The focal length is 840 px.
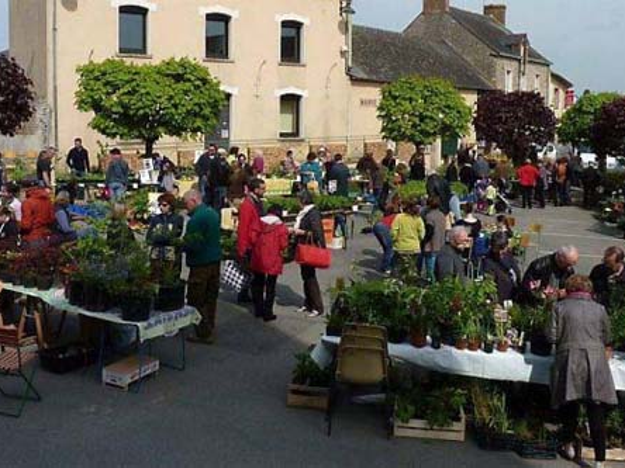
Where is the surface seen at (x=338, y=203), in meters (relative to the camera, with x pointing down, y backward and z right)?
(-0.59, -16.07, 0.50)

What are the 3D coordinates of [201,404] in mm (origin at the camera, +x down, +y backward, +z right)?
(1579, -7778, -1024)

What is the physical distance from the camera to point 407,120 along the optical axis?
2664 cm

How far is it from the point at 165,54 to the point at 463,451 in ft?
73.0

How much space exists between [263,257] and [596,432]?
4681 millimetres

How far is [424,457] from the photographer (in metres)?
6.72

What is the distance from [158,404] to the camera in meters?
7.76

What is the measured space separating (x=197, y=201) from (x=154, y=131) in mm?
11796

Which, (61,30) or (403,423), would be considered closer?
(403,423)

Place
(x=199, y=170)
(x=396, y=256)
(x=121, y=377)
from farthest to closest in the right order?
(x=199, y=170) → (x=396, y=256) → (x=121, y=377)

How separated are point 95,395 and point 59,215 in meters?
3.43

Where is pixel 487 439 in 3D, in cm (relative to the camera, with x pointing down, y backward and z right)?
(170, -689, 145)

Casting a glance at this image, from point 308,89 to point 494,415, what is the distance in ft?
84.1

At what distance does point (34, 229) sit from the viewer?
10531 mm

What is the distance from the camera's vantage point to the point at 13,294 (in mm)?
9246

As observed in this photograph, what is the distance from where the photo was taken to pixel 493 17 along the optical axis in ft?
175

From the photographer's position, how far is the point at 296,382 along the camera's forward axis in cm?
794

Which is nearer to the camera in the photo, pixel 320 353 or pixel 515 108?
pixel 320 353

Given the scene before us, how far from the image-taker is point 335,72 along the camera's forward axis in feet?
107

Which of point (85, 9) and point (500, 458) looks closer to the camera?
point (500, 458)

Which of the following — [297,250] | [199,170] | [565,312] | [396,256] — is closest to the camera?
[565,312]

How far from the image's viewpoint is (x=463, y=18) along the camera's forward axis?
4554cm

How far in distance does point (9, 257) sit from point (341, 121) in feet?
81.7
